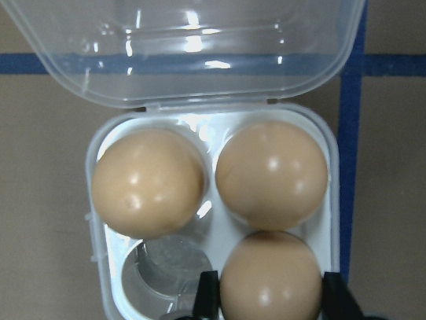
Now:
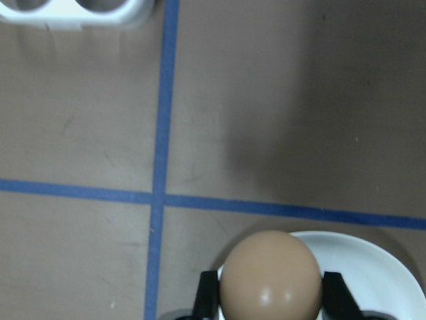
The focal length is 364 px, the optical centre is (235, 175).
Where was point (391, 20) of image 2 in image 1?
out of view
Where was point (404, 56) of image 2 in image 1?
out of view
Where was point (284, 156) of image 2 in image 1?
out of view
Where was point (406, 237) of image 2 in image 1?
out of view
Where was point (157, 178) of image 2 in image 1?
out of view
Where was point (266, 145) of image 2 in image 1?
out of view
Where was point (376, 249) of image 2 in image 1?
out of view
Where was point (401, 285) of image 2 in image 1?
out of view
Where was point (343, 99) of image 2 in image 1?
out of view
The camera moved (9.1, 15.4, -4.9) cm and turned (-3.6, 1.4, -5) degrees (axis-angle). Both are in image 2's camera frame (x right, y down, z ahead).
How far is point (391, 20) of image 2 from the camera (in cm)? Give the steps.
Same point in image 1: out of view, so can't triangulate
Estimated depth ~ 24.2 cm
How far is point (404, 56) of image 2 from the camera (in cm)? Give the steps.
Same point in image 1: out of view, so can't triangulate
Estimated depth ~ 24.7 cm
